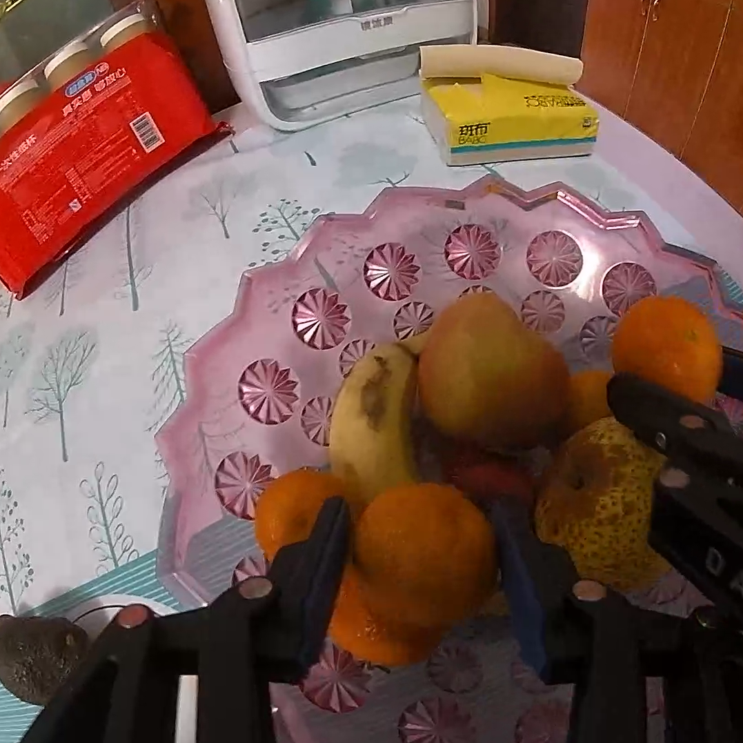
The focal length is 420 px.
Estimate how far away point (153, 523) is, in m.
0.201
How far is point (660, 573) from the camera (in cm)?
13.2
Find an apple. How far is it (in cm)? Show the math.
Pixel: (488, 377)
Opposite edges: (430, 328), (547, 434)
Span in the image = sqrt((547 - 430)^2 + (434 - 328)^2) = 158 px
Physical span: about 6.3 cm
Distance from the camera = focal length * physical span / span in the image = 420 * 6.3 / 158 = 16.7 cm
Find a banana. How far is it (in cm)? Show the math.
Pixel: (370, 418)
Opposite edges: (330, 423), (411, 421)
Span in the image = sqrt((411 - 330)^2 + (423 - 421)^2) = 81 px
Physical span: about 3.4 cm
Distance from the camera = focal length * physical span / span in the image = 420 * 3.4 / 81 = 17.6 cm
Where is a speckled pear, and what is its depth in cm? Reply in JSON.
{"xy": [597, 507], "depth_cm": 13.5}
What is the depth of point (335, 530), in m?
0.101
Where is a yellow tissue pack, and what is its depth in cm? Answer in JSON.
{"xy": [516, 122], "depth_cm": 27.5}
